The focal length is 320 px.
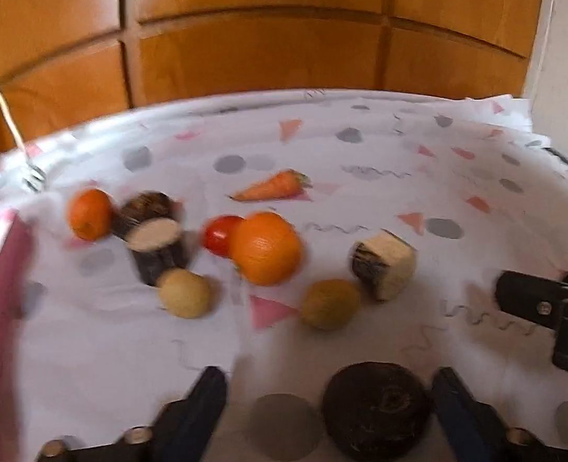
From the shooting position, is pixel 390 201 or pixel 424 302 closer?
pixel 424 302

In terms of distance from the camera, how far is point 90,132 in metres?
0.37

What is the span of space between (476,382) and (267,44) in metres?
0.47

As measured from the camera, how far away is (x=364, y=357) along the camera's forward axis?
0.14 m

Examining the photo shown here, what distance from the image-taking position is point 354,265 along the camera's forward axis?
168mm

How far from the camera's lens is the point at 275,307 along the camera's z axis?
163mm

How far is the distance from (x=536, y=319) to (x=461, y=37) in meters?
0.57

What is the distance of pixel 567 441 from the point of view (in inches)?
3.17

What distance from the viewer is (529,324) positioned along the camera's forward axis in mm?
143

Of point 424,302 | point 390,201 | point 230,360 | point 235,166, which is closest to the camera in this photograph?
point 230,360

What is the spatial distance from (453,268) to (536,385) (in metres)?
0.09

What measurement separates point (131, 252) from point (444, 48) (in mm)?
578

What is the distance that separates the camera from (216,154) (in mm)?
318

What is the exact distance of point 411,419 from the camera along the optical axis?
0.09 meters

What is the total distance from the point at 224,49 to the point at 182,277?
381mm

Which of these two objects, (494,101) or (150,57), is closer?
(150,57)

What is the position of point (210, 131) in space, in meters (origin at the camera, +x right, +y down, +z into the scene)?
(-0.077, -0.103, 0.315)

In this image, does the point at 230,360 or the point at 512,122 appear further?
the point at 512,122

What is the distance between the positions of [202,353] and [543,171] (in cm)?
48.2

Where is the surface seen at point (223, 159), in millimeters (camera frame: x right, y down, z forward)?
(-61, -72, 314)

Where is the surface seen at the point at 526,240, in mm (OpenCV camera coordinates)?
(199, 0, 211)

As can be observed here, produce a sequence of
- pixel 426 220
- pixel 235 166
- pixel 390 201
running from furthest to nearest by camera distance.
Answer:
pixel 235 166 → pixel 390 201 → pixel 426 220

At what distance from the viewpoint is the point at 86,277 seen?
7.14 inches
